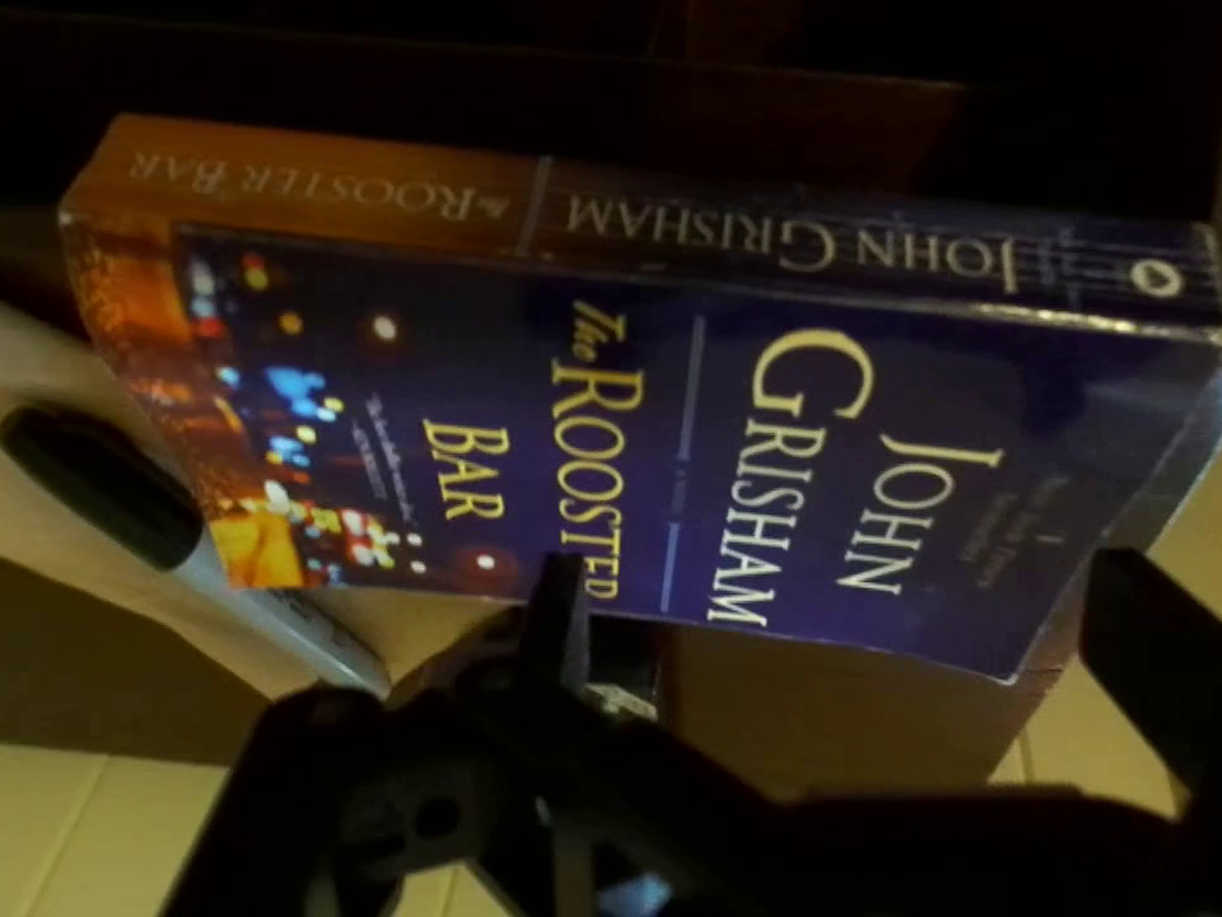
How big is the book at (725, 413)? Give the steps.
Real size ≈ 18.8 cm
Edges: (97, 347), (1161, 459)
Size in the image = √((1161 - 97)² + (459 - 347)²) = 1070 px
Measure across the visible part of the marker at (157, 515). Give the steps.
Real size ≈ 12.6 cm
Edges: (15, 411), (388, 686)
Size in the image = √((388 - 15)² + (686 - 411)²) = 463 px
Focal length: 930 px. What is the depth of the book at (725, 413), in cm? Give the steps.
Depth = focal length · real size / size in the image = 930 · 18.8 / 1070 = 16.3 cm
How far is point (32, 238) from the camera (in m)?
0.19
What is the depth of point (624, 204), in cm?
15.8
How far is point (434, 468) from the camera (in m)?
0.19
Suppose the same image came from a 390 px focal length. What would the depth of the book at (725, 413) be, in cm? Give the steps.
Depth = focal length · real size / size in the image = 390 · 18.8 / 1070 = 6.9 cm
